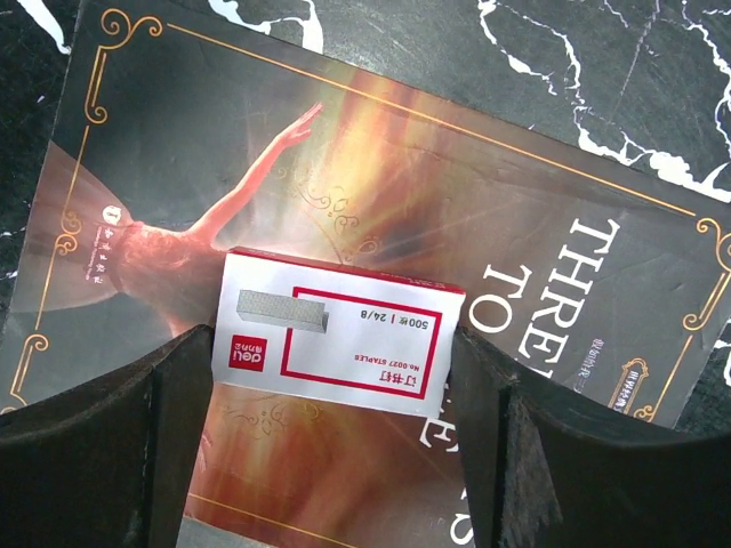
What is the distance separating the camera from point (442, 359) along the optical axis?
140mm

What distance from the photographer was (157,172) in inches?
5.65

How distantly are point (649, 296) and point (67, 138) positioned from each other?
0.587 feet

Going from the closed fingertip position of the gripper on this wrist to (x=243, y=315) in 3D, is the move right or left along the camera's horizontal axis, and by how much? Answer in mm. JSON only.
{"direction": "left", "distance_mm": 24}

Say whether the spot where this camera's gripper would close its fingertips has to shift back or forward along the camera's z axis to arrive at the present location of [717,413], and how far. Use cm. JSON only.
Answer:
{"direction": "forward", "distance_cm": 2.0}

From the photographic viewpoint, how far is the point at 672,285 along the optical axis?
15.0 cm

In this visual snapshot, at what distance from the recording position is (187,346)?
0.407 ft

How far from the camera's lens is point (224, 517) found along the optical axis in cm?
15.6

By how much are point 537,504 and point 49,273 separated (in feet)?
0.476

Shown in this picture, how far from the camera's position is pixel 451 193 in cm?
14.5

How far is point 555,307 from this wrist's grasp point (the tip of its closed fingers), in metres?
0.069

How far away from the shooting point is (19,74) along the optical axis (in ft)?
0.486

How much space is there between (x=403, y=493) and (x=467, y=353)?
0.061m

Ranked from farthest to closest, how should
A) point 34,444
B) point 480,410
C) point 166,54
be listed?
1. point 166,54
2. point 480,410
3. point 34,444

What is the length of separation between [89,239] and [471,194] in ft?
0.373

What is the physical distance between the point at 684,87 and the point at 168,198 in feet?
0.517

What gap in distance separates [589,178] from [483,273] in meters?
0.041

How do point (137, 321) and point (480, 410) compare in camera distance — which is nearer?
point (480, 410)

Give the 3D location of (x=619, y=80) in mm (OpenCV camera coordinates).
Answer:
(76, -58, 149)

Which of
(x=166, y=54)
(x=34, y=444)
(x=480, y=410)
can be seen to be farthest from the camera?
(x=166, y=54)

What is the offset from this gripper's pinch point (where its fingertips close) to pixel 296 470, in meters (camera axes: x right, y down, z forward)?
(-0.011, 0.043, 0.006)

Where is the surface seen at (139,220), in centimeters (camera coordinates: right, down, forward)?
(-6.7, -1.6, 14.5)

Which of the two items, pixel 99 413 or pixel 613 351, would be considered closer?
pixel 99 413

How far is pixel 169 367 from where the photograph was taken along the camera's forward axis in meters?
0.111

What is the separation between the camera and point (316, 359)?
0.139 m

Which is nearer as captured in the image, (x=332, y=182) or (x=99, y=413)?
(x=99, y=413)

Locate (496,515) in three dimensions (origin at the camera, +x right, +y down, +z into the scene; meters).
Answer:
(0.027, 0.049, 0.101)
